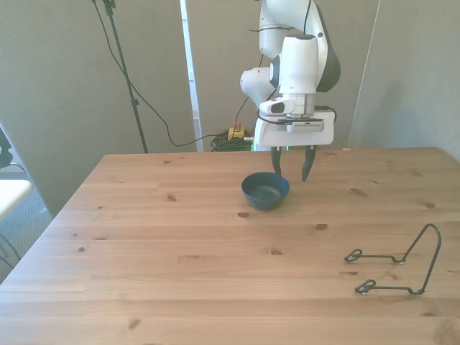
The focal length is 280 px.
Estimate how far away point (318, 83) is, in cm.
71.8
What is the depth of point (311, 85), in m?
0.64
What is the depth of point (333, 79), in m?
0.71
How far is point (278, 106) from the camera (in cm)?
64.7
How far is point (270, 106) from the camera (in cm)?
64.8
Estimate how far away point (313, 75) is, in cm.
63.3
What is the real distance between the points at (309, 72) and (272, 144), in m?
0.18
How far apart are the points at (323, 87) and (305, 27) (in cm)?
19.2
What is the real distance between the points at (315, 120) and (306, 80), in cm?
10.2
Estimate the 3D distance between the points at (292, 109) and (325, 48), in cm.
22.0
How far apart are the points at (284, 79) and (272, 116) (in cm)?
8.7
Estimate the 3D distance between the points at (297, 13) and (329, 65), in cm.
18.5
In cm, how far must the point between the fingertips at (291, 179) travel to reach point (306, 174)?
4.0
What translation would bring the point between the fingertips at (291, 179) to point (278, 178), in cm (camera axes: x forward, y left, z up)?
-1.8, 3.7, 0.2
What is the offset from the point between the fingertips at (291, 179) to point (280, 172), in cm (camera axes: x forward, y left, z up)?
-2.2, 3.2, 1.7
